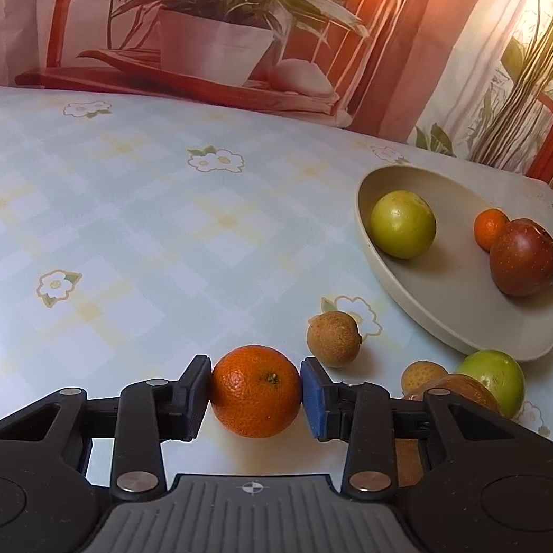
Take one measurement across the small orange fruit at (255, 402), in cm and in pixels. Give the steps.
Physical size ≈ 3.4 cm
Edges: (255, 345), (255, 438)
Apparent size = 438 - 345 = 93 px
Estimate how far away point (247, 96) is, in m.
0.47
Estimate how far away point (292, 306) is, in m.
0.22
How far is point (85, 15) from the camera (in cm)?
37.0
